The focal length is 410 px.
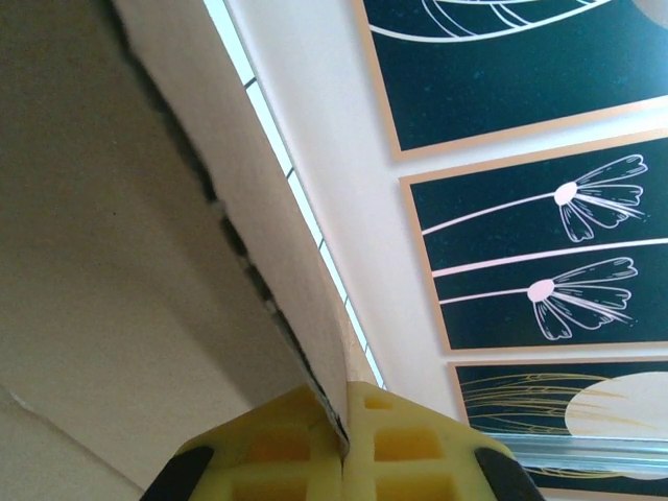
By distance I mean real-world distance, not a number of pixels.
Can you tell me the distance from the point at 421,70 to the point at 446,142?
8.1 centimetres

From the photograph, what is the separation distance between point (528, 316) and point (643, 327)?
5.71 inches

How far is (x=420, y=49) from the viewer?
394 mm

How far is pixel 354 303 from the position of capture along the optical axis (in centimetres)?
62.9

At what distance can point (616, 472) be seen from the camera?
2.308ft

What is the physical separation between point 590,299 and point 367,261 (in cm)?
29.6

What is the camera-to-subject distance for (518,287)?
55.1 centimetres

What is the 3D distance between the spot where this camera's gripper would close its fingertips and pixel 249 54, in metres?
0.392

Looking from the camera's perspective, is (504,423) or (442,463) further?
(504,423)

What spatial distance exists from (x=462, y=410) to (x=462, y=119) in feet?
1.817

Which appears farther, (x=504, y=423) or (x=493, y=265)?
(x=504, y=423)

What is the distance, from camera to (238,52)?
1.238 ft

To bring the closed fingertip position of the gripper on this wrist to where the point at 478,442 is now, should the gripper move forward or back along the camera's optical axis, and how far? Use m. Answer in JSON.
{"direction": "back", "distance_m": 0.028}

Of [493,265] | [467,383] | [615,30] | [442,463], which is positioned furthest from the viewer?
[467,383]

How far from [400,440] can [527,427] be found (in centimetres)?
81.5

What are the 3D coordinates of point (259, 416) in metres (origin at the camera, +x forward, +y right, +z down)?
(0.074, -0.013, 0.030)

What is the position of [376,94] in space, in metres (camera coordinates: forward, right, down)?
(0.428, 0.046, -0.165)

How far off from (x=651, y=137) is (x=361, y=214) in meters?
0.310

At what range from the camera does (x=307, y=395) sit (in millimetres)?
83

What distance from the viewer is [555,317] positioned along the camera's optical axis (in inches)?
22.50

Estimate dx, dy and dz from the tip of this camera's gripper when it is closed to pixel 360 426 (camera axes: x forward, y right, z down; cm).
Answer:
(-2.2, 0.4, -0.4)

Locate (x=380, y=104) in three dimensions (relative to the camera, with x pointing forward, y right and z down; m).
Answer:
(0.435, 0.051, -0.156)

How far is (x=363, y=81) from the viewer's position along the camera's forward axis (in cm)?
42.3

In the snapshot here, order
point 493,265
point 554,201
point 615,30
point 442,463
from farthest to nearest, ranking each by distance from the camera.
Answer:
point 493,265, point 554,201, point 615,30, point 442,463

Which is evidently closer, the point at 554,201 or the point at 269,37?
the point at 269,37

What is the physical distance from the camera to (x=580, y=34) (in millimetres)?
360

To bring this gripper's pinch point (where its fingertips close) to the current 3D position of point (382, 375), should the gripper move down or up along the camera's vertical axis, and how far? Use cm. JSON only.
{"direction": "down", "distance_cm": 18.4}
